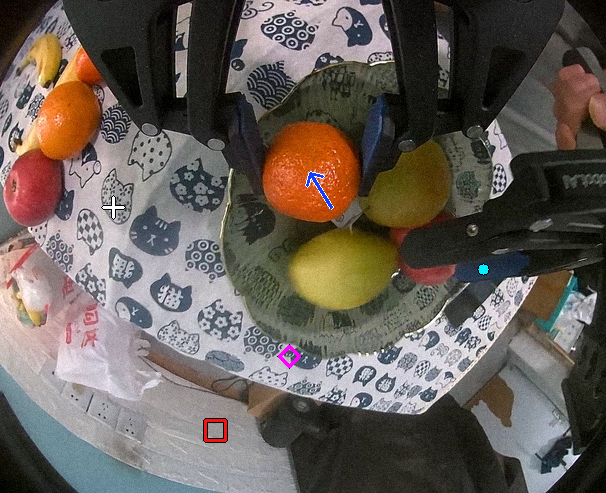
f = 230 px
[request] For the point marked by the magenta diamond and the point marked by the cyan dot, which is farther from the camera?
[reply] point marked by the magenta diamond
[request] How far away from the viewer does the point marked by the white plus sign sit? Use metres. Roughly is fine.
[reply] 0.13
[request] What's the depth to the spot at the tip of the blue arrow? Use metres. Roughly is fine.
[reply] 0.09
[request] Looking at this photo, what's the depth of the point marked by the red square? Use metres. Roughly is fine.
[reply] 0.52
